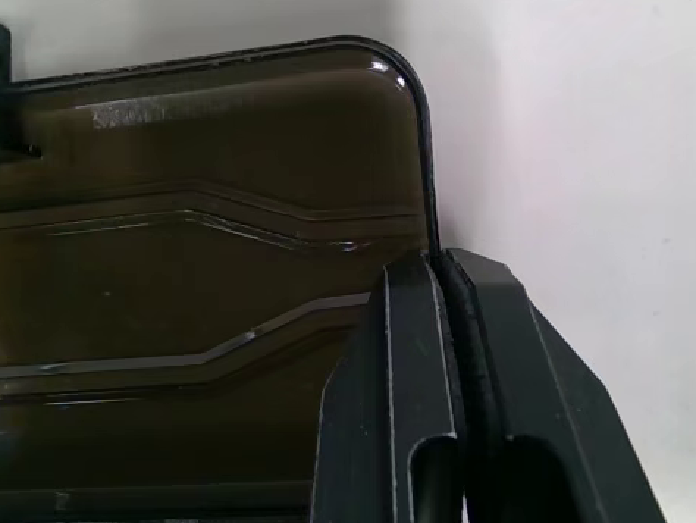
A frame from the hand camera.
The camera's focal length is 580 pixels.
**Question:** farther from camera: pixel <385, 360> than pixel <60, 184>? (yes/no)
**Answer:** no

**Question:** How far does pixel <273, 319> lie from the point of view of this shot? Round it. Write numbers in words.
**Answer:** eleven centimetres

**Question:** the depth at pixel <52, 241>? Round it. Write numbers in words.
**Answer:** eleven centimetres

